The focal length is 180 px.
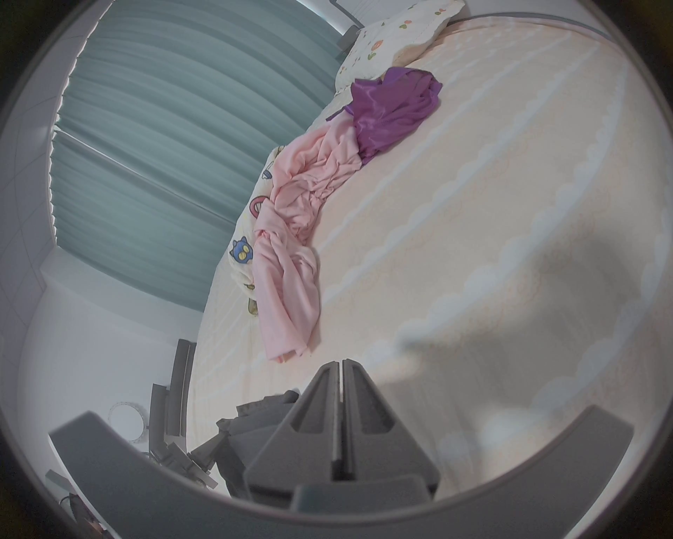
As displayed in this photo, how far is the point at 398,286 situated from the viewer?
0.449 ft

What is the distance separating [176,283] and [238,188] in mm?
1496

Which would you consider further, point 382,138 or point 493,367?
point 382,138

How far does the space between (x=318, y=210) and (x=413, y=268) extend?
0.197 m

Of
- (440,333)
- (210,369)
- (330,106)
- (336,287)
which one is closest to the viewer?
(440,333)

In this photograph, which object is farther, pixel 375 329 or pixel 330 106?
pixel 330 106

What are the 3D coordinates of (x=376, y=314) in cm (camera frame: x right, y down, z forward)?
(3.2, 3.5, 14.2)

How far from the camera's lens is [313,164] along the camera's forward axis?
0.823 feet

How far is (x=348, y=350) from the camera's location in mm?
148

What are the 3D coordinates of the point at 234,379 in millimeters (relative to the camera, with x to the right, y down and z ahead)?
(-206, 220, 306)

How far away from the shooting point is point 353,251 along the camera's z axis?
191 mm

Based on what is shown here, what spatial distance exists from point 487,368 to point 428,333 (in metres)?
0.042

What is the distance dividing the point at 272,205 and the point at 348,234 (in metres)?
0.126

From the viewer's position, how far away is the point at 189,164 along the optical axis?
1.038 meters

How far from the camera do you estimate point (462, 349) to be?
88 mm

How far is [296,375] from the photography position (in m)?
0.183

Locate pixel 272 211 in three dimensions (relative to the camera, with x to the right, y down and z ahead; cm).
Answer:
(-9.0, -8.3, 24.1)

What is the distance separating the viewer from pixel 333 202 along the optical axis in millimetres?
264

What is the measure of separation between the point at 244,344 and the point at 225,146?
4.689ft

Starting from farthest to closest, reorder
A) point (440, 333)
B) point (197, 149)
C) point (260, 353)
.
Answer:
point (197, 149) > point (260, 353) > point (440, 333)

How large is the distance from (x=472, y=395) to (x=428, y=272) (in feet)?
0.275

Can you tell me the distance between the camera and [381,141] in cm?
20.1

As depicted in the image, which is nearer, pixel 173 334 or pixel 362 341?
pixel 362 341
